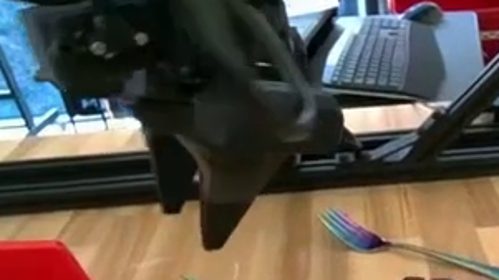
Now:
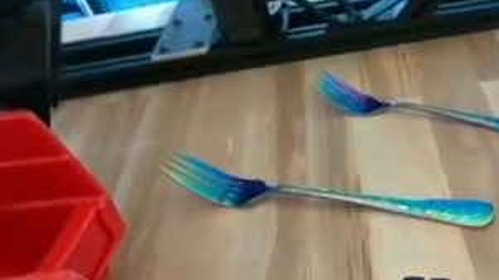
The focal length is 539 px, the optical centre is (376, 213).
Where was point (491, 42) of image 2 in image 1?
[487, 189]
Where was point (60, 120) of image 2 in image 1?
[74, 230]
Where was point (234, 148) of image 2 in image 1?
[240, 275]
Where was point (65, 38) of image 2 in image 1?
[92, 150]
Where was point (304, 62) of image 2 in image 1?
[313, 194]
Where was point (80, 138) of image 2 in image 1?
[91, 251]
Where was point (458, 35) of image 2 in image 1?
[457, 179]
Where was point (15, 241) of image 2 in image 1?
out of view
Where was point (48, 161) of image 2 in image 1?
out of view
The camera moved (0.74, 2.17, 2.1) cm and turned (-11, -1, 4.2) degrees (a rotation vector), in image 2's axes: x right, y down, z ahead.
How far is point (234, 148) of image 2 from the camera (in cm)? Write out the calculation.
In image 1: (240, 275)
Lens distortion: small
Corrected for the turn = (240, 275) rotated by (11, 1, -4.2) degrees = (252, 181)
Disparity in y = 181 - 148 = 33 px
Pixels from centre = 181 - 213 = -32 px
Depth = (focal length * move down - pixels from centre * move ahead) / disparity = (539 * 2.17 - (-32) * 2.1) / 33 = (1169.63 - (-67.2)) / 33 = 1236.83 / 33 = 37.5 cm
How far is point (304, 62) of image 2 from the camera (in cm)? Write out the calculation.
In image 1: (313, 194)
Lens distortion: small
Corrected for the turn = (313, 194) rotated by (11, 1, -4.2) degrees = (316, 93)
Disparity in y = 93 - 62 = 31 px
Pixels from centre = 93 - 213 = -120 px
Depth = (focal length * move down - pixels from centre * move ahead) / disparity = (539 * 2.17 - (-120) * 2.1) / 31 = (1169.63 - (-252)) / 31 = 1421.63 / 31 = 45.9 cm
